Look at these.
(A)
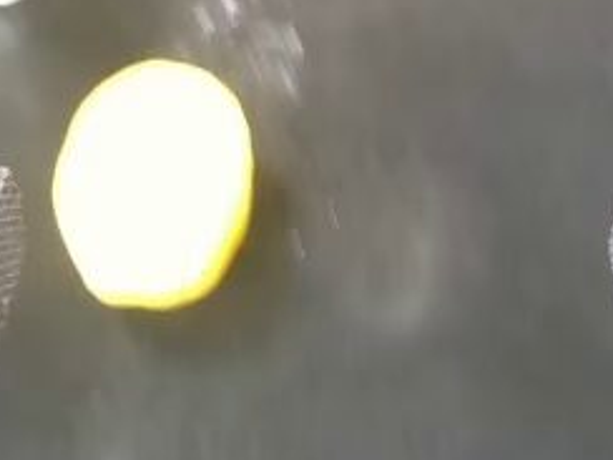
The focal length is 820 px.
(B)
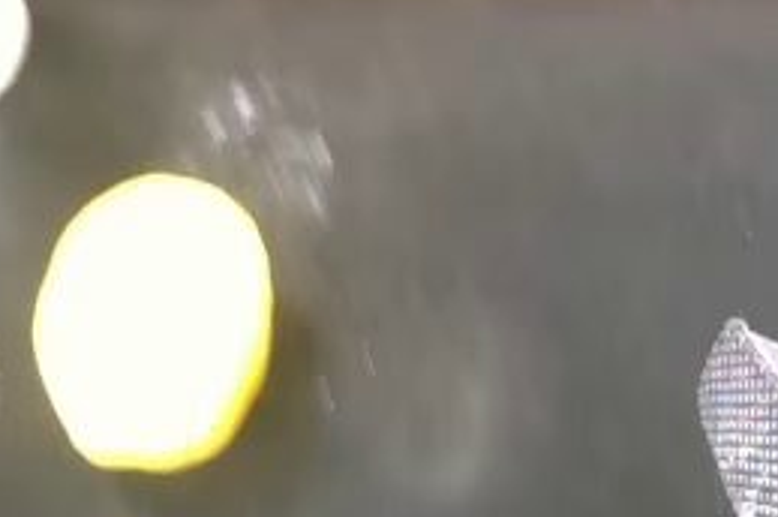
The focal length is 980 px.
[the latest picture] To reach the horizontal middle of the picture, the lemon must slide right.
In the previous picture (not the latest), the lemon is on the left.
